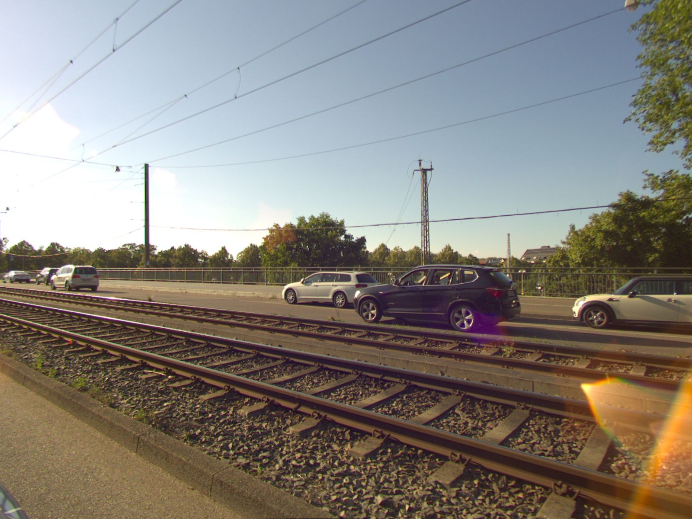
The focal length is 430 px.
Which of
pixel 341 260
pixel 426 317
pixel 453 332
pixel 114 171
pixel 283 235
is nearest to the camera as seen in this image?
pixel 453 332

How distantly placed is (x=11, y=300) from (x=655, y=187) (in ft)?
93.0

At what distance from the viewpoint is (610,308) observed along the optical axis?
1196cm

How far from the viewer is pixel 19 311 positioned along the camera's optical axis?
13.4 metres

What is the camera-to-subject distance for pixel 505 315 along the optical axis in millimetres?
10102

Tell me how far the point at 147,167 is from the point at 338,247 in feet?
69.5

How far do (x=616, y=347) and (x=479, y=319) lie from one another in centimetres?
272

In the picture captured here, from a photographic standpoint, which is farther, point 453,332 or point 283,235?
point 283,235

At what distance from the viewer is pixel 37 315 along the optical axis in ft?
40.7

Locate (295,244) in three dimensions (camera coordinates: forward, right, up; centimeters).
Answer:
(3310, -391, 113)

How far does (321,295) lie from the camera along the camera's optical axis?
58.7 ft

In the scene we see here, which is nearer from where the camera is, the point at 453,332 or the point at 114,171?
the point at 453,332

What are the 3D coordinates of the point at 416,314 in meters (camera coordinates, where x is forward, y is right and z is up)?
(11.73, 1.87, -1.43)

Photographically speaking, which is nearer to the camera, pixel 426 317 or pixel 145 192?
pixel 426 317

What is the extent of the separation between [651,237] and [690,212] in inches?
185

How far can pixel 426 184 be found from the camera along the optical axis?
135 feet

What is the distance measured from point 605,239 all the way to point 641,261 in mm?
2028

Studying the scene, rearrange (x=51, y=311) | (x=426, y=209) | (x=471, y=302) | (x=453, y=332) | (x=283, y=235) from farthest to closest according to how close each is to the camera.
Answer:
(x=426, y=209) → (x=283, y=235) → (x=51, y=311) → (x=471, y=302) → (x=453, y=332)

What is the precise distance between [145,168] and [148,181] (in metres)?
1.22

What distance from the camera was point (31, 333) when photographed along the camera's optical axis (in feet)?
28.3

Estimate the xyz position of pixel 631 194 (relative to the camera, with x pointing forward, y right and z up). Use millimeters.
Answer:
(18093, 11443, 2561)

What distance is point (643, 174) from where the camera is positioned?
21145 mm

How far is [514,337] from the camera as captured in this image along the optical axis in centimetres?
993
